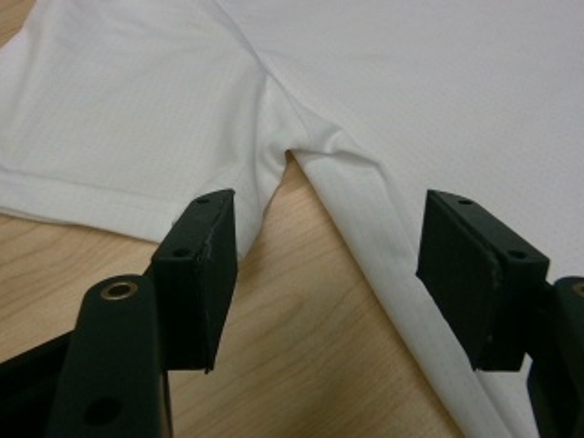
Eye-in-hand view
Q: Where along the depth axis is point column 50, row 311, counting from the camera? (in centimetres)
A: 12.7 centimetres.
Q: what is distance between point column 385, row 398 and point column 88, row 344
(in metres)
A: roughly 0.086 metres
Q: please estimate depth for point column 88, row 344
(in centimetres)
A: The camera is 5.9 centimetres from point column 88, row 344.
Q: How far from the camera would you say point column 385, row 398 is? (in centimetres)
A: 11.3 centimetres from the camera.
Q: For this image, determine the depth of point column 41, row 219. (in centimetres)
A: That's 14.4 centimetres.
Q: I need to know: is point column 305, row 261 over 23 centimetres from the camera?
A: No.
